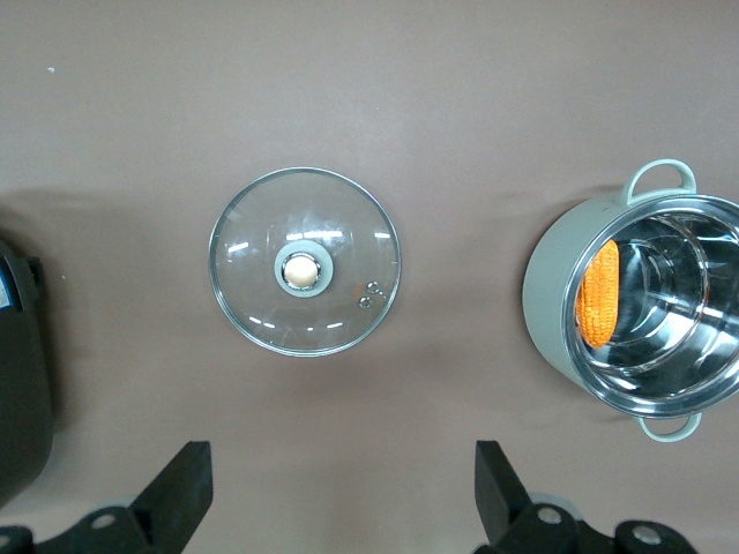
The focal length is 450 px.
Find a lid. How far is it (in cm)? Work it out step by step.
Position in the image: (306, 248)
Edge pixels: (209, 261), (400, 261)
Size in the image = 400 - 209 = 191 px
True size ≈ 23.9 cm
Depth = focal length × true size / size in the image = 450 × 23.9 / 191 = 56.3 cm
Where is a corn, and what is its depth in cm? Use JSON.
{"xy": [596, 311], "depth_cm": 50.1}
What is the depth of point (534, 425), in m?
0.611
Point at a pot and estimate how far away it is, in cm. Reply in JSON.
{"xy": [665, 364], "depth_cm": 54.5}
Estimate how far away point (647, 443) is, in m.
0.622
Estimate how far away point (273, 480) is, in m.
0.612
